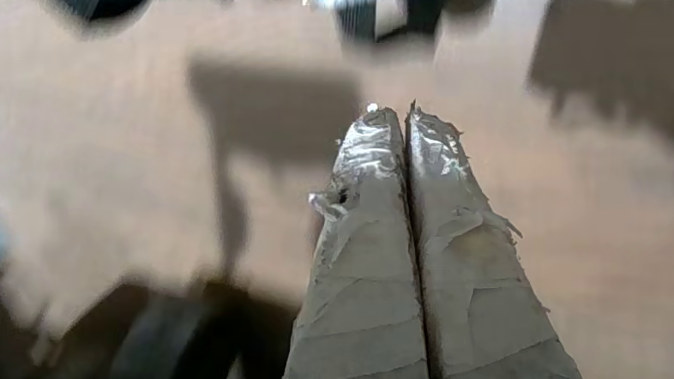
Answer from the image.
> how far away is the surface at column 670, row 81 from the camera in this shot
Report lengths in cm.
The depth is 29.2 centimetres.
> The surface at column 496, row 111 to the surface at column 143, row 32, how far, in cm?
It's about 26.2 centimetres.
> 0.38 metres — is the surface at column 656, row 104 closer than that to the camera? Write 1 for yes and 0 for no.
1
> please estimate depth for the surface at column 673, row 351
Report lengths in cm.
It's roughly 37.9 centimetres from the lens.
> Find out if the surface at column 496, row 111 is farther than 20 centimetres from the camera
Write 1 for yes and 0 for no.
1
